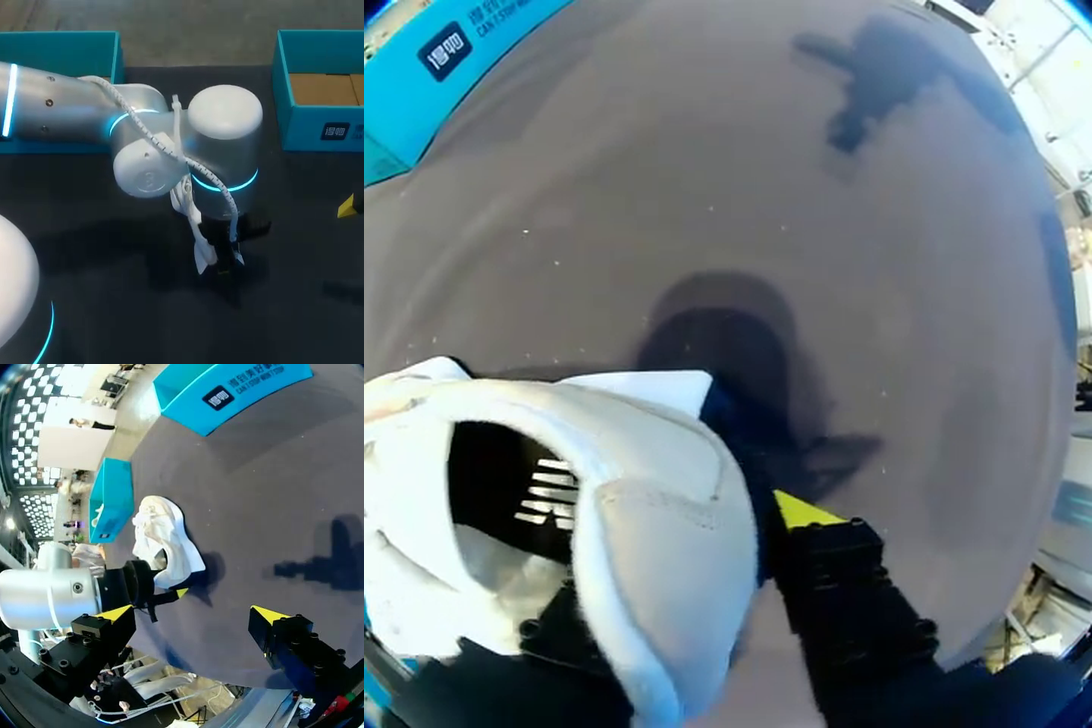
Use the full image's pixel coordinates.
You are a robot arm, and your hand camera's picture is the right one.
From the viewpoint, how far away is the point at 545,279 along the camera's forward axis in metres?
0.143

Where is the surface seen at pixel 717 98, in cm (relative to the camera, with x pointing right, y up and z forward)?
(-0.6, 17.1, 15.5)

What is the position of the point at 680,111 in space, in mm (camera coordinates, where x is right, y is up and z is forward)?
(-30, 157, 153)

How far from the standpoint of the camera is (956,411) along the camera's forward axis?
0.497 ft

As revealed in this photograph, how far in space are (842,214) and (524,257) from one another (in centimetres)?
17.5

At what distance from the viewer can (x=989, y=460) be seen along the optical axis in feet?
0.498

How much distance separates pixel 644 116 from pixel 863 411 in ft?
0.703

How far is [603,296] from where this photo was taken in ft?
0.473

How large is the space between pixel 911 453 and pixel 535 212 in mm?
249

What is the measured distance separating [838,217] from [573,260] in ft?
0.460

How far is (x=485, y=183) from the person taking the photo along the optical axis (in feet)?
0.469

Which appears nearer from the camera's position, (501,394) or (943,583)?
(501,394)

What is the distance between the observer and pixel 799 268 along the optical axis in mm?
150

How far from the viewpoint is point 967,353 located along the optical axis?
0.505 feet

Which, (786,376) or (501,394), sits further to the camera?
(786,376)

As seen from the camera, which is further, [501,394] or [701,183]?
[701,183]

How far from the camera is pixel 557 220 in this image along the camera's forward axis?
0.145 meters
